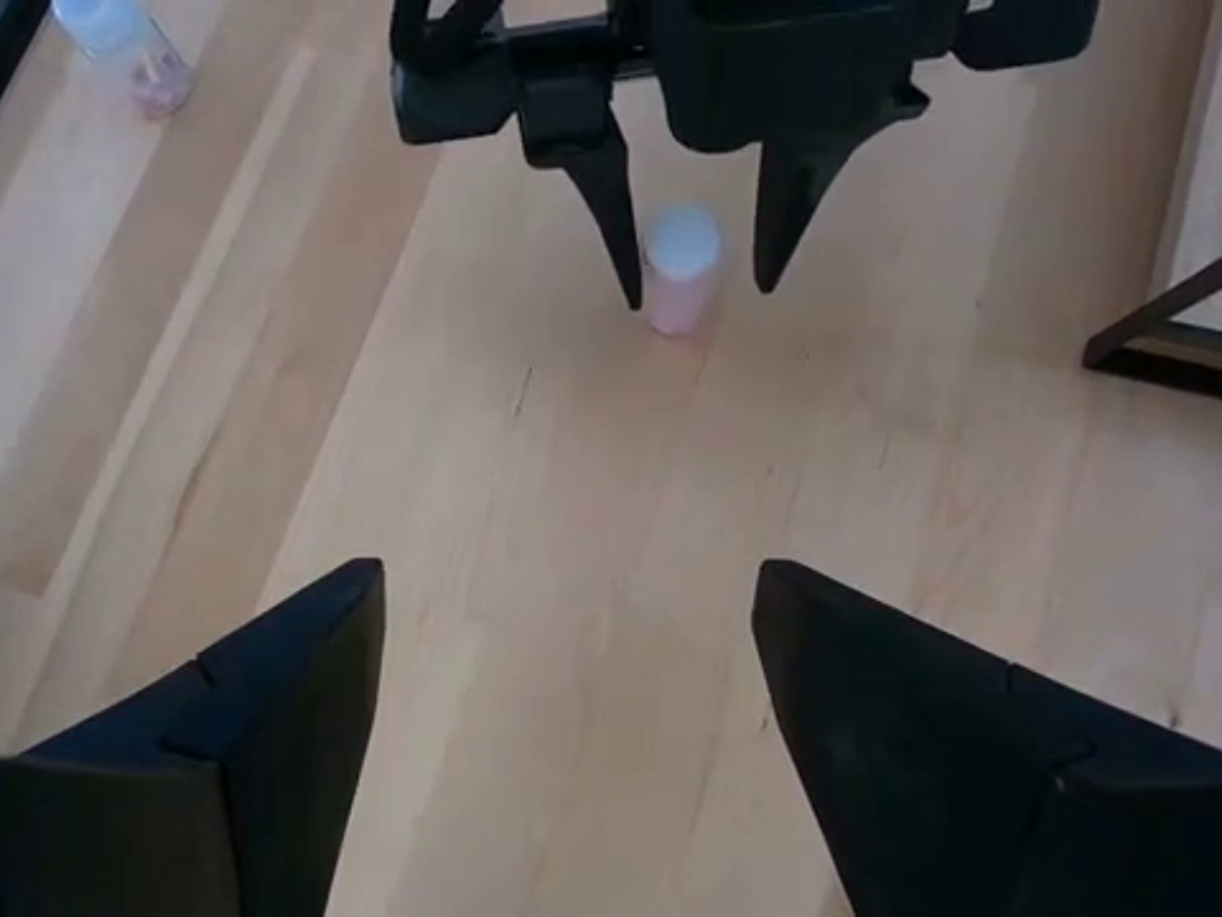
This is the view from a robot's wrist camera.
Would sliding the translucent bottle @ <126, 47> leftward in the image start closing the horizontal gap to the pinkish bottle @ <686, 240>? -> No
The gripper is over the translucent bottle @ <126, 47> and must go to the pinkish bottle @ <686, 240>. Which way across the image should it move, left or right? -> Right
